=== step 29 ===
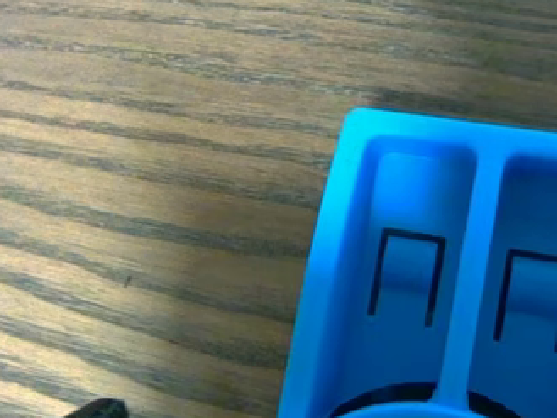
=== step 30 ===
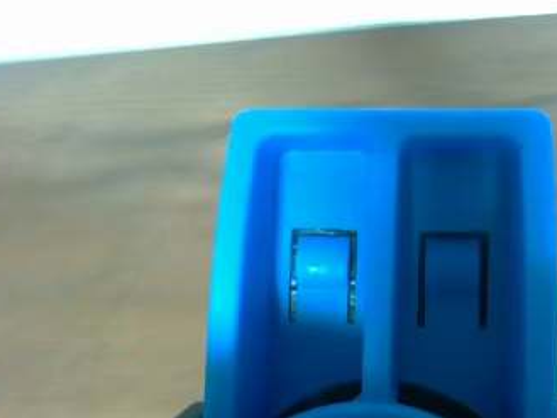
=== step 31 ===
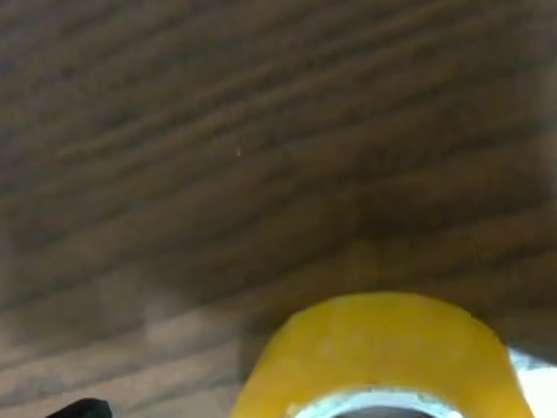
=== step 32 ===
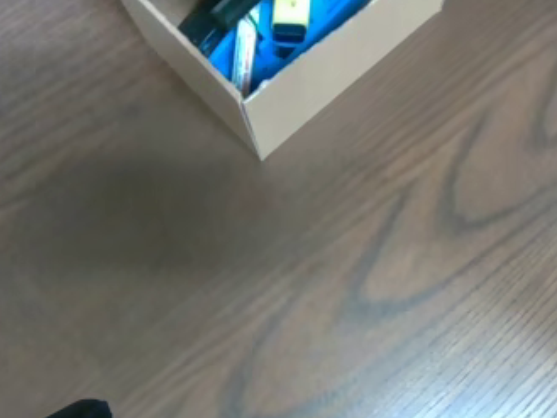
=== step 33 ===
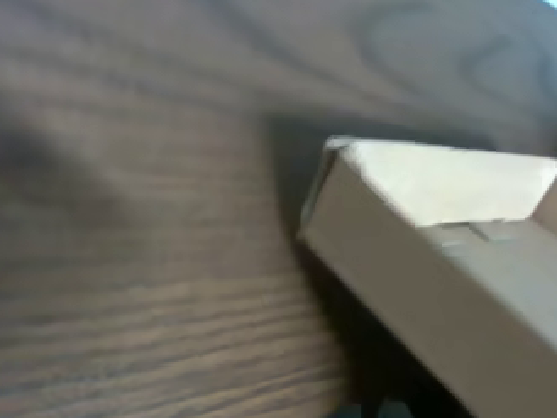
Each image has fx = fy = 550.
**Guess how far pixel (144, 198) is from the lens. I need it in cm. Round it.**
19

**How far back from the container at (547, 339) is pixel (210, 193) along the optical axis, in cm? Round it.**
5

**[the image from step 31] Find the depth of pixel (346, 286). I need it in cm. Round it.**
11

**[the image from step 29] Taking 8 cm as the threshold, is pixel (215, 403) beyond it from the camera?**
Yes

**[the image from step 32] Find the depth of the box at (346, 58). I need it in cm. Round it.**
37

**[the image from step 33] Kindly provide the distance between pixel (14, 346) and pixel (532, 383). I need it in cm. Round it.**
15

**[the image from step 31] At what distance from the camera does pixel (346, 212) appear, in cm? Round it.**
10

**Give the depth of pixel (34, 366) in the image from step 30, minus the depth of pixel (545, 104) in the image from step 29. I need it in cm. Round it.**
26

